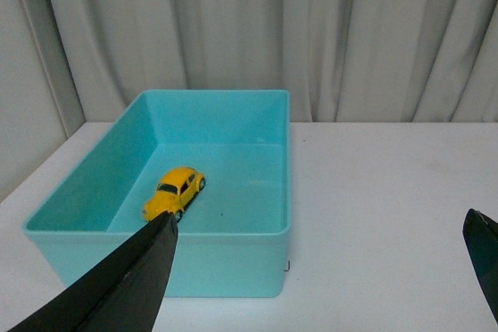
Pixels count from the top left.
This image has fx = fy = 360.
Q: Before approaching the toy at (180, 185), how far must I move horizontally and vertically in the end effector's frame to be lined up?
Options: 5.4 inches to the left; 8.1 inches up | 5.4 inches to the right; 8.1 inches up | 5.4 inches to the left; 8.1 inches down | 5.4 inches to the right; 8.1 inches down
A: 5.4 inches to the left; 8.1 inches down
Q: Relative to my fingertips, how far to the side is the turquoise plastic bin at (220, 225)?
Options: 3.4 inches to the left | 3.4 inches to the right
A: 3.4 inches to the left
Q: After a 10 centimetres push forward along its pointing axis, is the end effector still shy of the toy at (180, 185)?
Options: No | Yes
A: Yes
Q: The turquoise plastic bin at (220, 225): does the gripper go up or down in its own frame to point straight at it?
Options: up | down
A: down
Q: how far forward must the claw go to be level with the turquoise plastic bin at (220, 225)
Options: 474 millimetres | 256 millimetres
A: 256 millimetres
